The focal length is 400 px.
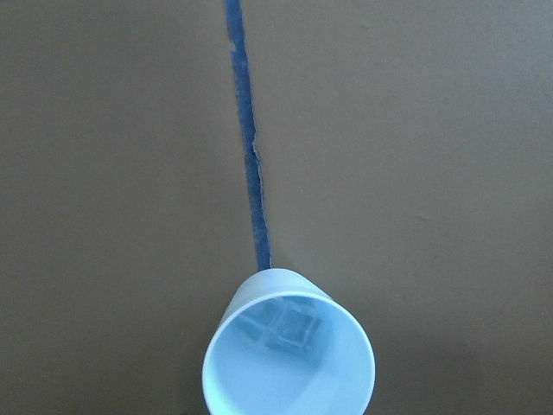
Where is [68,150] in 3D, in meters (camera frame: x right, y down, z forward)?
(-0.125, -0.034, 0.238)

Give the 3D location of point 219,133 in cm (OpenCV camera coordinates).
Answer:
(-3.6, -4.4, 24.4)

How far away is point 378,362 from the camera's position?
0.267 m

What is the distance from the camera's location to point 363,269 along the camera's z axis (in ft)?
0.853

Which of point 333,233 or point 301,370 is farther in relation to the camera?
point 333,233

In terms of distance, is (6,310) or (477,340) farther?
(477,340)

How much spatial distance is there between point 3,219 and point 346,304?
21.8 cm

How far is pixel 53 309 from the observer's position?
247mm

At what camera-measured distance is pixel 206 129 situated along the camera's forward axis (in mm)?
243

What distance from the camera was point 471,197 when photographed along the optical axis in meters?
0.261

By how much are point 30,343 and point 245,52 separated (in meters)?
0.224

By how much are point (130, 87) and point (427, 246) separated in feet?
0.690

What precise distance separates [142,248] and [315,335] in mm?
120

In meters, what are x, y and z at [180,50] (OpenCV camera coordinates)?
(-0.058, -0.092, 0.237)

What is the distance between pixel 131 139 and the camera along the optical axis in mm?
240

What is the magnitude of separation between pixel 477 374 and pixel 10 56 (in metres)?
0.358

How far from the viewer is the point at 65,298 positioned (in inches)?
9.72

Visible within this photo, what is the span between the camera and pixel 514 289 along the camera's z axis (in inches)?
10.61

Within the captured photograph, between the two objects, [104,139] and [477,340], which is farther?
[477,340]

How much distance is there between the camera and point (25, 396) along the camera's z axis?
0.251 meters

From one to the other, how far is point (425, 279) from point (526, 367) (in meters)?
0.099
